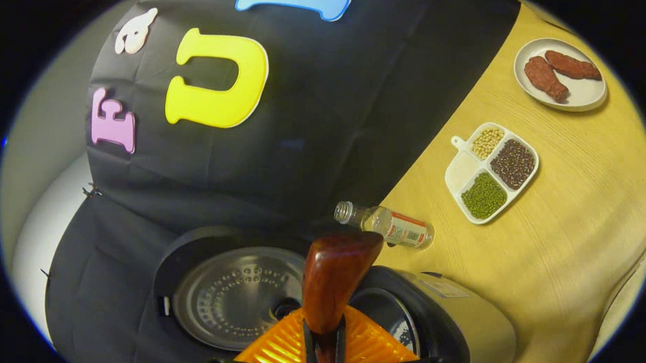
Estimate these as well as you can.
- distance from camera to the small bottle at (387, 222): 0.370m
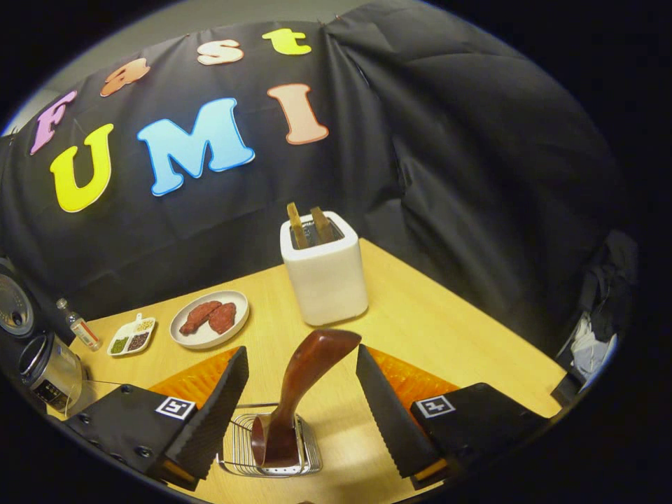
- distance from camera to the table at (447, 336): 0.291m
